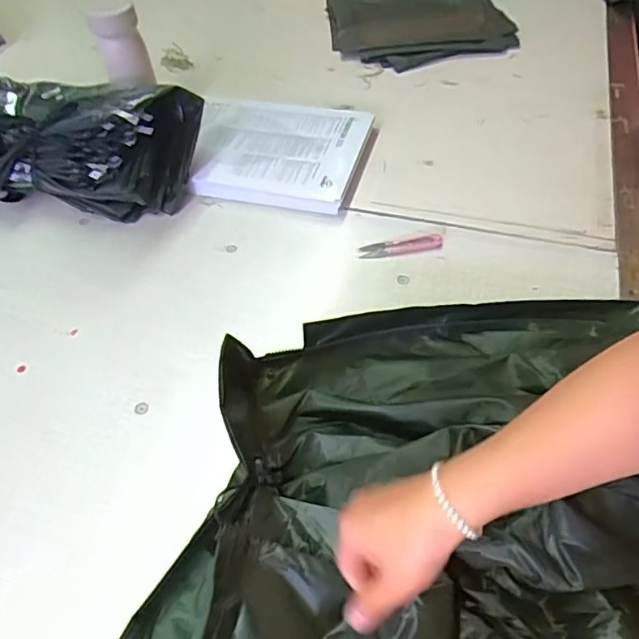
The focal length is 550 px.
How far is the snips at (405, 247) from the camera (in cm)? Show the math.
Edges: (358, 254), (443, 240)
Physical span ~ 10.7 cm
Span in the image = sqrt((443 - 358)**2 + (254 - 240)**2) = 86 px
Depth = focal length * physical span / span in the image = 550 * 10.7 / 86 = 68.4 cm
